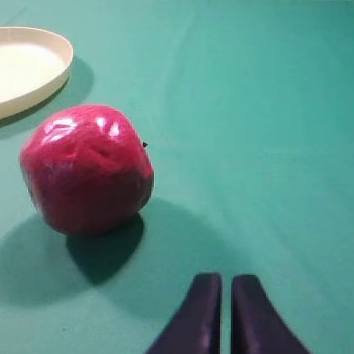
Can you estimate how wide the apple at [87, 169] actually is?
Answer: 7.1 cm
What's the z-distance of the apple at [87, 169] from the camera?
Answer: 27.5 cm
